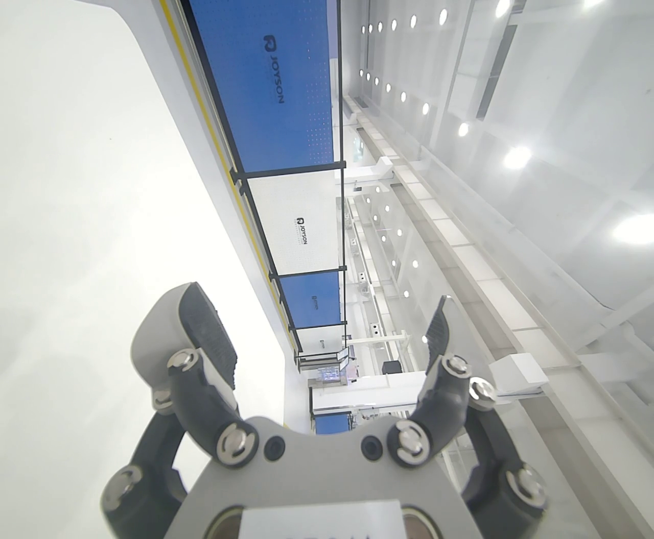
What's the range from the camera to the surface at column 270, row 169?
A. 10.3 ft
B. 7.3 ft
B
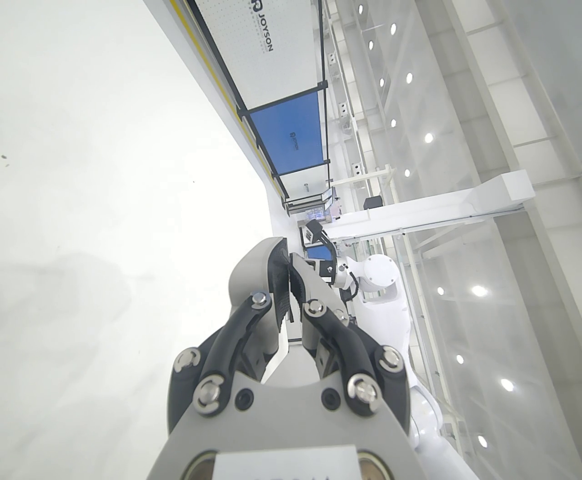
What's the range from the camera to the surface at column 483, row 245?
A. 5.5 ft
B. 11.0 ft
B
